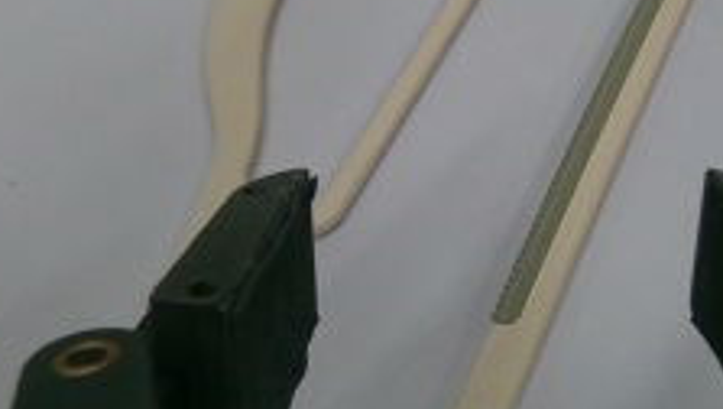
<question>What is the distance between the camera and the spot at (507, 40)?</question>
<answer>Approximately 192 millimetres.</answer>
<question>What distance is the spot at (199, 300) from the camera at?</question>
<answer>The camera is 71 millimetres from the spot at (199, 300).</answer>
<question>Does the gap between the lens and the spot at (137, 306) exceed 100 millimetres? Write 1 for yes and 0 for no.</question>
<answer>1</answer>
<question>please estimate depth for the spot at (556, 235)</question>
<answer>Looks like 167 millimetres.</answer>
